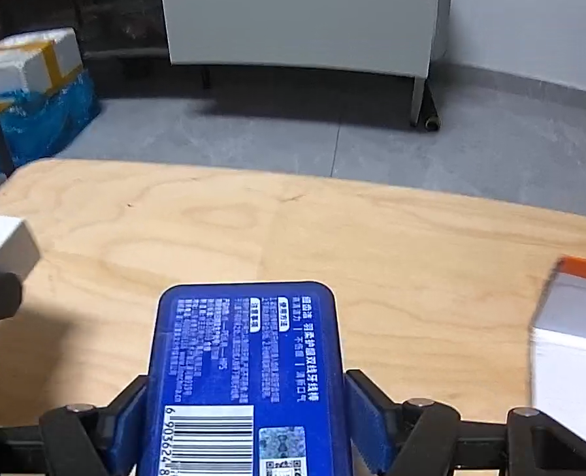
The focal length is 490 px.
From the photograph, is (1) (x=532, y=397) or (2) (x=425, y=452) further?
(1) (x=532, y=397)

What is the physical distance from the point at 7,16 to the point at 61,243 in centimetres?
119.6

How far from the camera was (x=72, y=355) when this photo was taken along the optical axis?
202 millimetres

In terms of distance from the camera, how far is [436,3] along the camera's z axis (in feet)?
2.75

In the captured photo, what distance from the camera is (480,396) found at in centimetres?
19.0

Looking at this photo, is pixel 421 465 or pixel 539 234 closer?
pixel 421 465

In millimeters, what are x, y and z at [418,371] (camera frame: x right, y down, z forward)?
(54, 56, 200)

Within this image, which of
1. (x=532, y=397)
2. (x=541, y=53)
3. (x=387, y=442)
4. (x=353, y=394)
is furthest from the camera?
(x=541, y=53)

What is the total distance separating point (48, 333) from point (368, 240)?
0.17 meters

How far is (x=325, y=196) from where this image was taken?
11.63 inches

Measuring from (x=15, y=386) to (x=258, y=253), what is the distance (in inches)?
5.45

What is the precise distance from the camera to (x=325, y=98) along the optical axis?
4.073 ft

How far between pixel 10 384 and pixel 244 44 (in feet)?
2.97

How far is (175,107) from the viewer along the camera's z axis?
1.21 metres

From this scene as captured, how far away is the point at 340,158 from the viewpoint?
1017 millimetres

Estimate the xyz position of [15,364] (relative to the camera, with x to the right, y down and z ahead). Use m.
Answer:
(-0.128, 0.057, 0.197)

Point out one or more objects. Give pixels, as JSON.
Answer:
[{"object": "blue rectangular box", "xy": [247, 397]}]

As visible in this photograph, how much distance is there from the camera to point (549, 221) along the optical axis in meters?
0.28
